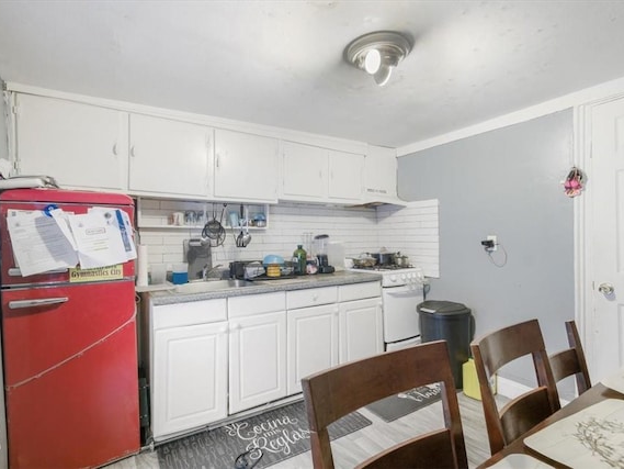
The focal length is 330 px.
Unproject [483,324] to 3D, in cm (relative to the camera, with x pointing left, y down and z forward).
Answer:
(-146, 77, 279)

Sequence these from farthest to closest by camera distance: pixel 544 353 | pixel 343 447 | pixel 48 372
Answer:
pixel 343 447 > pixel 48 372 > pixel 544 353

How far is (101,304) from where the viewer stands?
178 cm

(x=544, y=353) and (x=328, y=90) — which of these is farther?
(x=328, y=90)

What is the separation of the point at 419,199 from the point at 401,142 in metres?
0.62

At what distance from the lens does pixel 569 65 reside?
1.88 m

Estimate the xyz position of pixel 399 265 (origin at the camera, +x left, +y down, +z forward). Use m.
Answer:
(-0.91, 0.32, 3.40)

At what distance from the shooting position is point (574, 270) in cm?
227

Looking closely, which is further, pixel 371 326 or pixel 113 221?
pixel 371 326

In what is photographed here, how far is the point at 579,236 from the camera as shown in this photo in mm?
2242

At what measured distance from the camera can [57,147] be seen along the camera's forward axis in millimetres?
2050

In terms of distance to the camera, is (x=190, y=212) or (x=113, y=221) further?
(x=190, y=212)

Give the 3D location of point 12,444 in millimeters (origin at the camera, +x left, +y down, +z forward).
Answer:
(1459, 1020, 1583)

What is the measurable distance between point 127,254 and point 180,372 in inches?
31.5

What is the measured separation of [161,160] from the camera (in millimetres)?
2367

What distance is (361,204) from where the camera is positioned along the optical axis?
348 cm

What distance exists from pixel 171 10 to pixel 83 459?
2.26m

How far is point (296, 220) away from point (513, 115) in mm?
2048

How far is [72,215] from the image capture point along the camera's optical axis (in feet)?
5.57

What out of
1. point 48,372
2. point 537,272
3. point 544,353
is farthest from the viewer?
point 537,272

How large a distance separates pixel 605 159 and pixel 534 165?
41 centimetres

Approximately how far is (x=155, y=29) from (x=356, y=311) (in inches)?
92.1

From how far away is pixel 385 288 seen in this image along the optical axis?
2.95 metres
